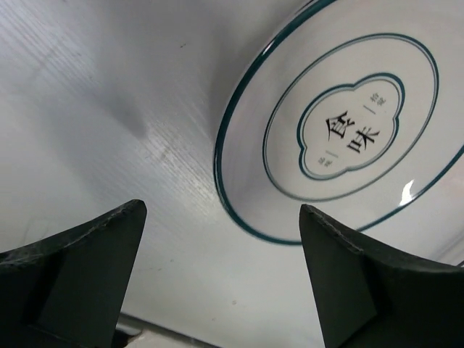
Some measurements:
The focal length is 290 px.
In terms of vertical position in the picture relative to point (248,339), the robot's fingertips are further up.
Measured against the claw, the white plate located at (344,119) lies right.
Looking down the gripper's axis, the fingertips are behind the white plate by 65mm.
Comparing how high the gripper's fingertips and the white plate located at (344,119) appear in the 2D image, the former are lower.
